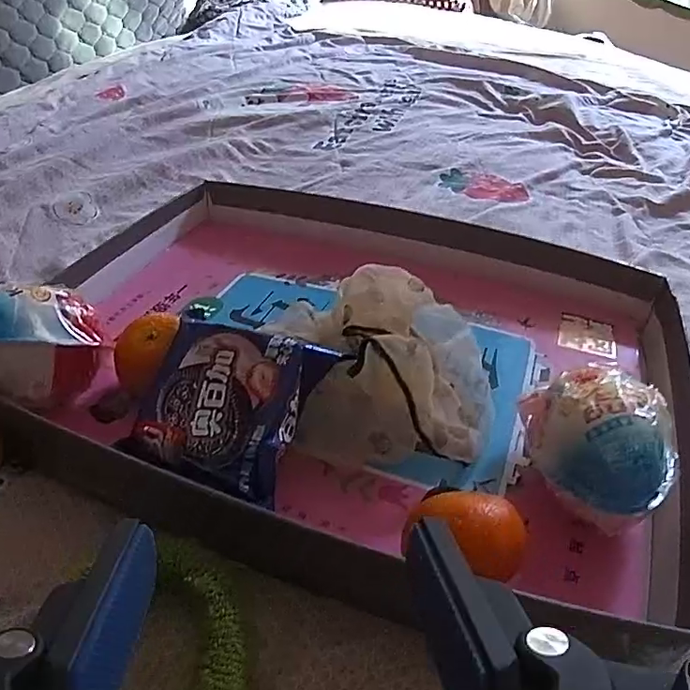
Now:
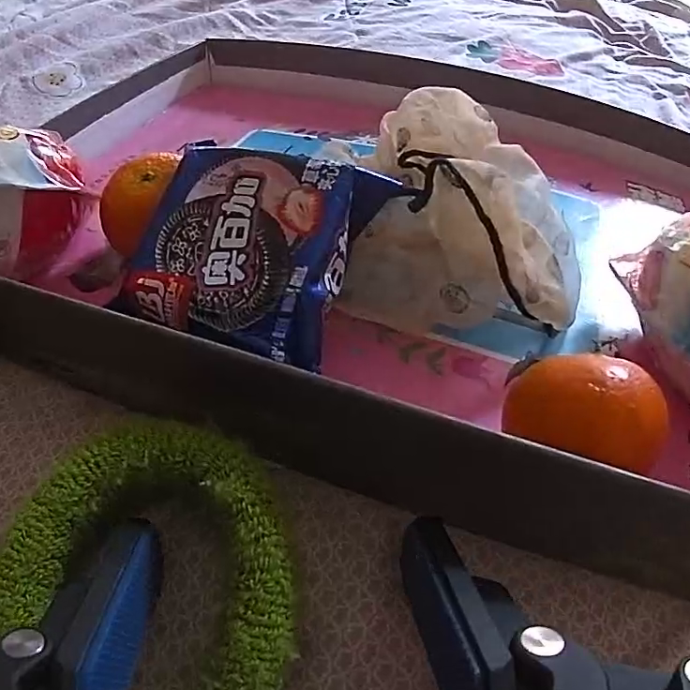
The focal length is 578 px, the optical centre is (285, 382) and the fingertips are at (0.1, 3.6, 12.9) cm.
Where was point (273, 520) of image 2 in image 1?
[233, 604]
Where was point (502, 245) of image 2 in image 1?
[415, 404]
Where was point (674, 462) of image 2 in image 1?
[551, 568]
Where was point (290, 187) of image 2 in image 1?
[256, 361]
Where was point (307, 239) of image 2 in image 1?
[267, 403]
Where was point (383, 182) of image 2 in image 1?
[326, 355]
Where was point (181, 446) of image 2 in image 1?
[172, 552]
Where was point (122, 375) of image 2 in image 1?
[128, 496]
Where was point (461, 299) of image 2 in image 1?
[385, 444]
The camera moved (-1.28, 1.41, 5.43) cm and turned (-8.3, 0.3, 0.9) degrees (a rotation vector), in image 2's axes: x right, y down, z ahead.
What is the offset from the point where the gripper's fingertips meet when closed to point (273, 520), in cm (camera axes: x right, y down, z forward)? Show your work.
In image 1: (233, 604)
Lens distortion: too large to triangulate
Depth: about 10.8 cm
Right of the camera = (x - centre x) * depth / focal length = (273 - 285) * 10.8 / 578 = -0.2 cm
Down from the camera = (y - centre y) * depth / focal length = (520 - 382) * 10.8 / 578 = 2.6 cm
From the fingertips = (right, down, depth) - fingertips = (-0.2, 2.6, 10.8) - (0.1, 3.6, 12.9) = (-0.3, -1.0, -2.1) cm
Would the fingertips close on that exact spot? maybe
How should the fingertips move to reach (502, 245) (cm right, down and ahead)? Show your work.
In image 1: (415, 404)
Lens distortion: too large to triangulate
Depth: about 13.9 cm
Right of the camera: about 5.6 cm
Down from the camera: about -3.6 cm
From the fingertips = (right, down, depth) - fingertips = (5.6, -3.6, 13.9) - (0.1, 3.6, 12.9) = (5.5, -7.2, 1.0) cm
Would the fingertips close on that exact spot? no
